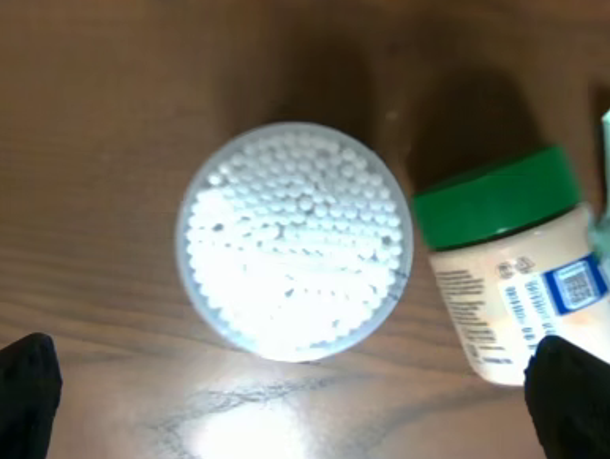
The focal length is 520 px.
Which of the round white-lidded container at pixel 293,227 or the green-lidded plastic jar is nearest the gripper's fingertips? Between the green-lidded plastic jar and the round white-lidded container at pixel 293,227, the end-of-arm tool is nearest to the round white-lidded container.
